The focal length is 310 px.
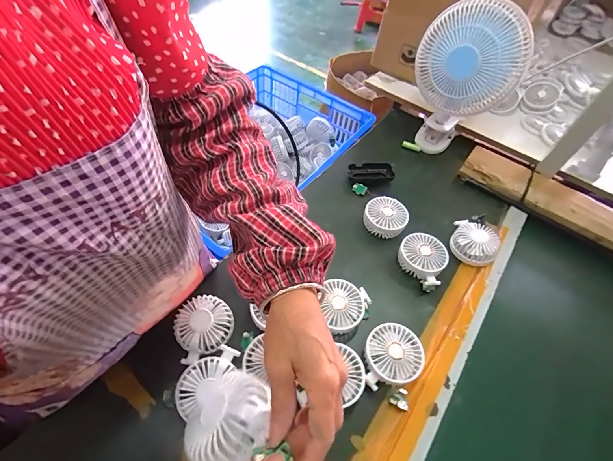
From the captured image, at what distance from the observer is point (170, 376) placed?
54.2 cm

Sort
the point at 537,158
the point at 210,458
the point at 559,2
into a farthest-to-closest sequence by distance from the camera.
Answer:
the point at 559,2
the point at 537,158
the point at 210,458

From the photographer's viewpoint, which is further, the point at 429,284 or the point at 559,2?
the point at 559,2

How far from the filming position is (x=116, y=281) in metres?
0.291

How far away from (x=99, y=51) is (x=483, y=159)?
785 mm

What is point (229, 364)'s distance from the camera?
1.488 ft

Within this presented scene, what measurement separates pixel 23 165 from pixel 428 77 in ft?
2.521

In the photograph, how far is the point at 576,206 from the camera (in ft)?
2.142

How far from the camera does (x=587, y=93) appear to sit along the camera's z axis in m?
0.932

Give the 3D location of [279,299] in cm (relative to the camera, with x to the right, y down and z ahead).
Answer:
(-2.3, 5.7, 26.1)

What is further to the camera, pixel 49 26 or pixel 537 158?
pixel 537 158

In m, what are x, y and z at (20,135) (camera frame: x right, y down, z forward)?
(-0.129, -0.043, 0.141)

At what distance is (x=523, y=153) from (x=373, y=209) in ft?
1.443

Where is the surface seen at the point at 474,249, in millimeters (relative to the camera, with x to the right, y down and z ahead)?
(322, 36, 601)

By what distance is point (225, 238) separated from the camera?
83.2cm

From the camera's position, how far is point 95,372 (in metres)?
0.403

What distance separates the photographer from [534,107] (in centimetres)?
84.2

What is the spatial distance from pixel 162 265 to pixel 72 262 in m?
0.112

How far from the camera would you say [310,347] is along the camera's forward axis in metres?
0.241

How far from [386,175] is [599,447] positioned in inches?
23.07

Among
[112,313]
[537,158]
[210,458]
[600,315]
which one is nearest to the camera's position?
[210,458]

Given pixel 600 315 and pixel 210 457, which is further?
pixel 600 315

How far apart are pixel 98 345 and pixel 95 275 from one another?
0.481ft
